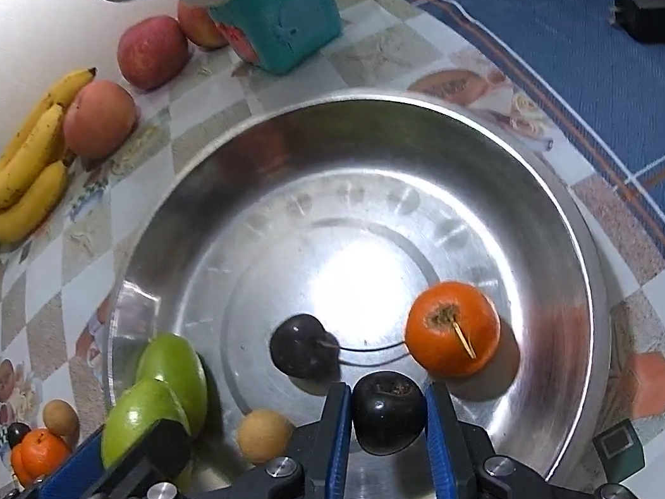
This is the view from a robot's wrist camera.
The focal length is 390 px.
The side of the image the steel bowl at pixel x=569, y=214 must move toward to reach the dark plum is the left.
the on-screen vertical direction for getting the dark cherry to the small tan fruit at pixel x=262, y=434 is down
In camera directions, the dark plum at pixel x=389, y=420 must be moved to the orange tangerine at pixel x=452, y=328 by 0.9 inches right, 1.0 inches up and 0.9 inches forward.
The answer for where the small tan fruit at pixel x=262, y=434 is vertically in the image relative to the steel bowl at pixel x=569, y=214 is down.
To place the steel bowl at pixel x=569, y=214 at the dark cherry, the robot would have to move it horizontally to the left in the image.
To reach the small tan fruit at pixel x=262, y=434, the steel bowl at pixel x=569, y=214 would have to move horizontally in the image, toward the left.
